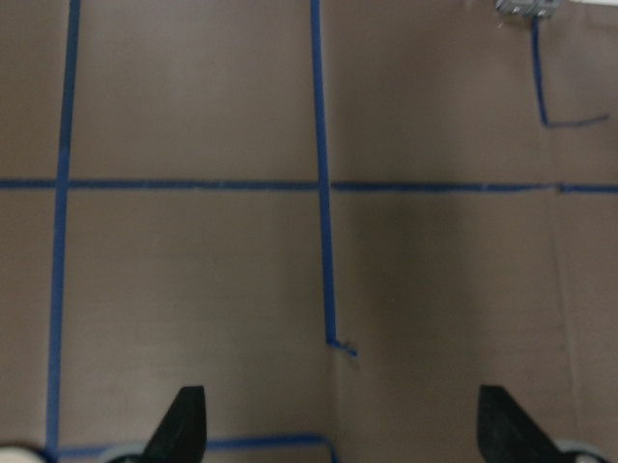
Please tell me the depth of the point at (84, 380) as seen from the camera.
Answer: ~39.0 cm
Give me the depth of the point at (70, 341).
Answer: ~39.1 cm
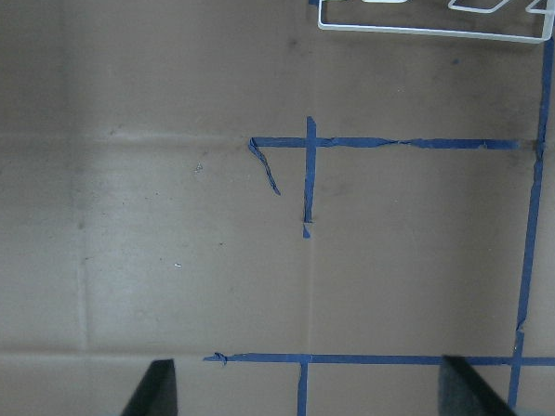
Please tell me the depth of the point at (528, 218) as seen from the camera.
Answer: ~46.0 cm
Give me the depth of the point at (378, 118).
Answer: ~44.5 cm
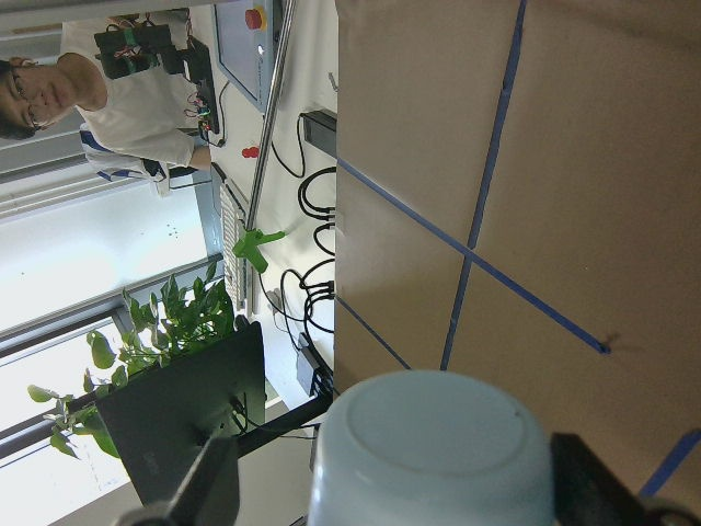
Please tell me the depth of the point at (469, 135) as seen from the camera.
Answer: ~46.3 cm
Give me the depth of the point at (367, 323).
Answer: ~76.5 cm
